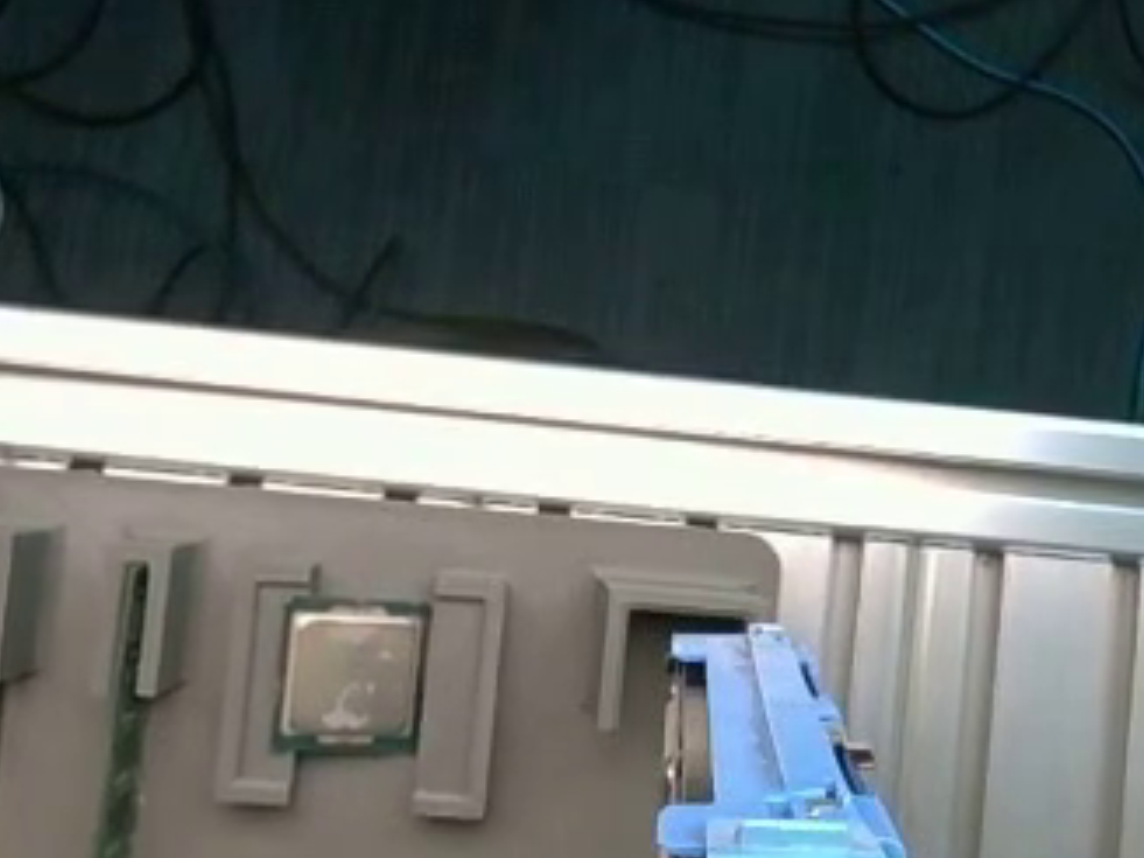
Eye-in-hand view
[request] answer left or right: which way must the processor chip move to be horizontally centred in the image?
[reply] Right
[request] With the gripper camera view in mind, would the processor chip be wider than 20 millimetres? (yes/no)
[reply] Yes
